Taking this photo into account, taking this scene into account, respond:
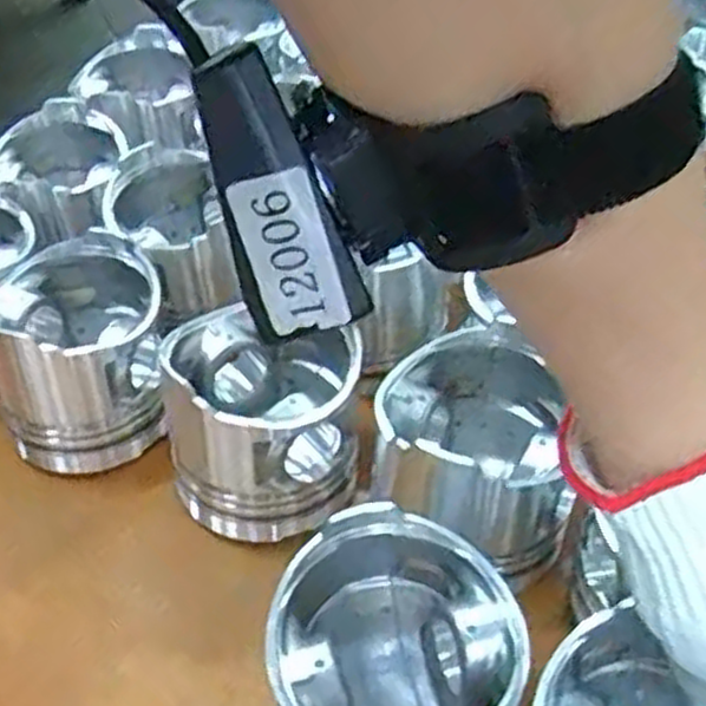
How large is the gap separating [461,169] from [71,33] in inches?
50.99

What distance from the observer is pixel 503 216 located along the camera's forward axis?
197 millimetres

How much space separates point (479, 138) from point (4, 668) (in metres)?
0.32

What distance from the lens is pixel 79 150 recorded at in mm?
564

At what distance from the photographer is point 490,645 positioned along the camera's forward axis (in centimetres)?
31.6

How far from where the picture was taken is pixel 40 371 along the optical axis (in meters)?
0.42

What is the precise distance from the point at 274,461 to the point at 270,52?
0.34 m

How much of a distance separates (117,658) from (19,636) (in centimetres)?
4.6

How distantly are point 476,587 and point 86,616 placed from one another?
0.589ft

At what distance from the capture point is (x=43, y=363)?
0.42 meters

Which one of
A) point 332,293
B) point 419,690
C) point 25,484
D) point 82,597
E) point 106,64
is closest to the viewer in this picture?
point 332,293

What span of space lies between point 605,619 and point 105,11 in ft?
4.14

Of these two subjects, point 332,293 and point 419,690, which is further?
point 419,690

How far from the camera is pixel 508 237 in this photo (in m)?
0.20

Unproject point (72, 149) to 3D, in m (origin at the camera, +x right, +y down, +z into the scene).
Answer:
(-0.176, -0.127, 0.564)

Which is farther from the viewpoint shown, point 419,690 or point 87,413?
point 87,413

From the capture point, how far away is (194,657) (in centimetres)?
38.0

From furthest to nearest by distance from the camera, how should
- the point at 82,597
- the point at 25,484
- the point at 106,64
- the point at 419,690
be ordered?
the point at 106,64 → the point at 25,484 → the point at 82,597 → the point at 419,690

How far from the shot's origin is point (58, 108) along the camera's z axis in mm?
530

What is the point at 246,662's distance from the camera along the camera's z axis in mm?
377

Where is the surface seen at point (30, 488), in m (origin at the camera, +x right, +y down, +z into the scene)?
(-0.161, 0.067, 0.442)

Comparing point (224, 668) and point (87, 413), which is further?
point (87, 413)

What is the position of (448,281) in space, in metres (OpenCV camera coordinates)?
(0.046, -0.035, 0.454)
